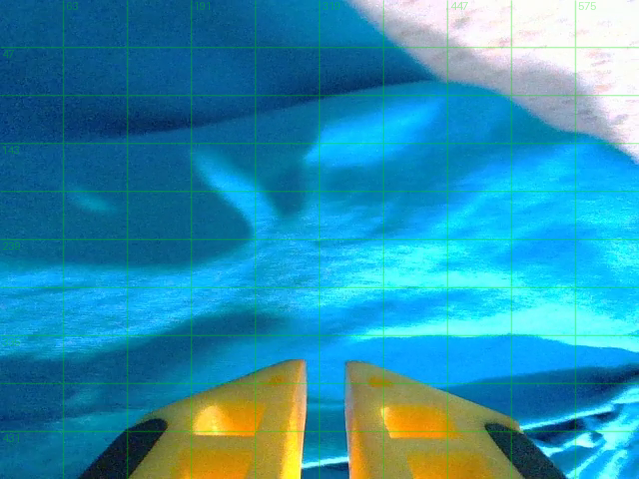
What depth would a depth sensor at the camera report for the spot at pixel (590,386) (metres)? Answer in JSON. {"answer_m": 0.191}
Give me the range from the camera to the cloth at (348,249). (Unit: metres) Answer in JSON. {"answer_m": 0.090}
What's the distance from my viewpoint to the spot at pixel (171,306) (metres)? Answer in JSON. {"answer_m": 0.084}
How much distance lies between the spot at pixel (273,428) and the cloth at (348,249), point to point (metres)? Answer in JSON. {"answer_m": 0.042}
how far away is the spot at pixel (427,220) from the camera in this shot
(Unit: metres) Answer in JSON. {"answer_m": 0.090}
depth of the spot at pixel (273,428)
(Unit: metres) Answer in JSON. {"answer_m": 0.061}
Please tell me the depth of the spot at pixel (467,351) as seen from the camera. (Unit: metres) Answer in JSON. {"answer_m": 0.144}
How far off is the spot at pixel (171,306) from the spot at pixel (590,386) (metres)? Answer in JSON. {"answer_m": 0.207}
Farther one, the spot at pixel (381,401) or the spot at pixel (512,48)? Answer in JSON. {"answer": "spot at pixel (512,48)"}
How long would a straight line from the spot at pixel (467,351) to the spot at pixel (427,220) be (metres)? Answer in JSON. {"answer_m": 0.077}
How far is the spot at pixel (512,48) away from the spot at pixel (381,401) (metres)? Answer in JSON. {"answer_m": 0.096}
